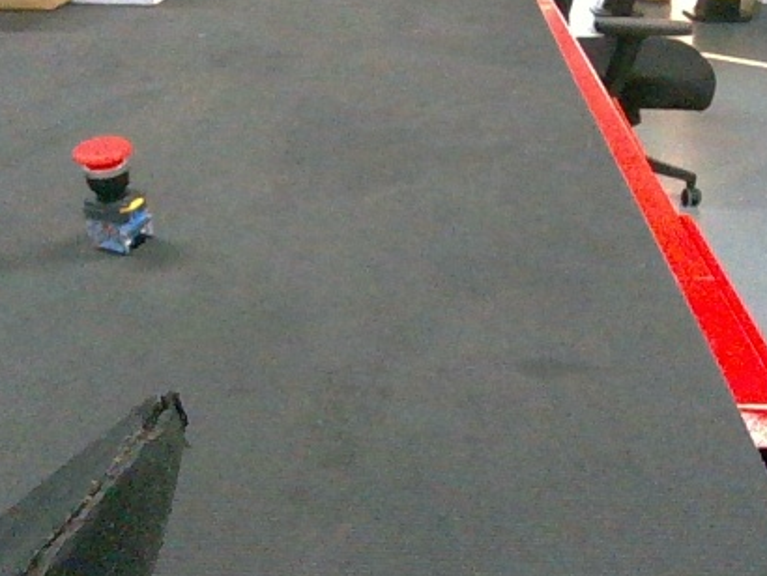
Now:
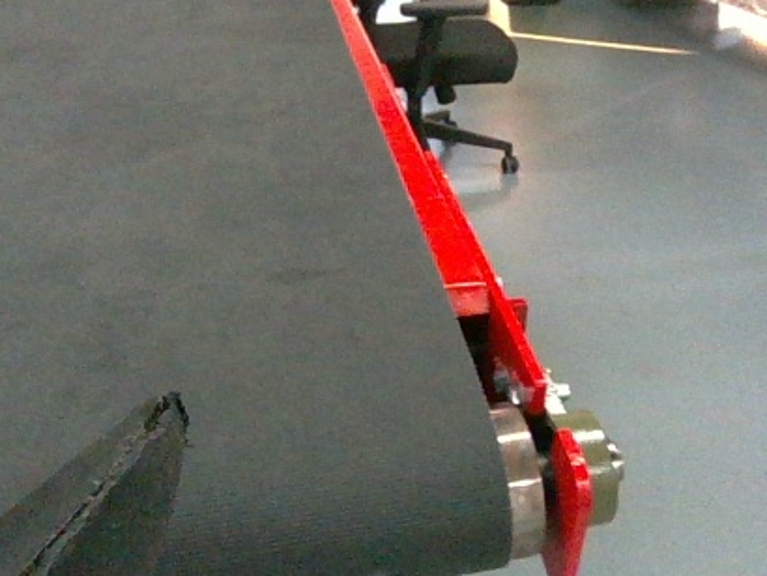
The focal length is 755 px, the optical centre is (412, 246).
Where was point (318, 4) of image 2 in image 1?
[532, 22]
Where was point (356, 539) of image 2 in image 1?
out of view
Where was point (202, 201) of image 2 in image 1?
[431, 252]
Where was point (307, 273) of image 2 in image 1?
[563, 365]
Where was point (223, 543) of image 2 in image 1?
out of view
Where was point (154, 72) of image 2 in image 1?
[366, 88]
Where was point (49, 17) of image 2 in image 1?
[259, 20]
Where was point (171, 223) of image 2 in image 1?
[399, 277]
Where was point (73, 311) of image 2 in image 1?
[301, 381]
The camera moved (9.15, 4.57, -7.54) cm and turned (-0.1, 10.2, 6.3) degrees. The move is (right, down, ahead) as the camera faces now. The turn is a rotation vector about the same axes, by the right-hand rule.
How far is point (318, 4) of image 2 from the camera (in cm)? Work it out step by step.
In image 1: (532, 22)
Lens distortion: small
Without the rotation = (532, 22) rotated by (0.1, -10.2, -6.3) degrees = (372, 18)
Disparity in x = 372 - 318 = 54 px
Pixels from centre = 372 - 412 = -40 px
Depth = (focal length · move right - pixels from centre · move ahead) / disparity = (755 · 9.15 - (-40) · (-7.54)) / 54 = (6908.25 - 301.6) / 54 = 6606.65 / 54 = 122.3 cm
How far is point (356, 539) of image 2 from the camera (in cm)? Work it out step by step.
In image 1: out of view, so can't triangulate
Depth ≈ 38.2 cm
